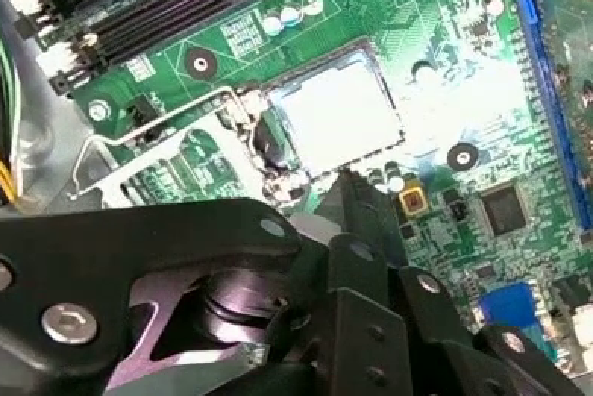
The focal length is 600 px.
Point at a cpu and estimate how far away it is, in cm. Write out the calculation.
Position in the image: (337, 116)
Edge pixels: (288, 137), (386, 89)
Size in pixels = √((386 - 288)² + (137 - 89)²) = 109 px
Actual size ≈ 4.0 cm
Distance from the camera = focal length · actual size / size in pixels = 600 · 4.0 / 109 = 22.0 cm
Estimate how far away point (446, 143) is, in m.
0.234
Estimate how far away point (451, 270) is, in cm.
26.3
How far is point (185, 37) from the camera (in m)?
0.213
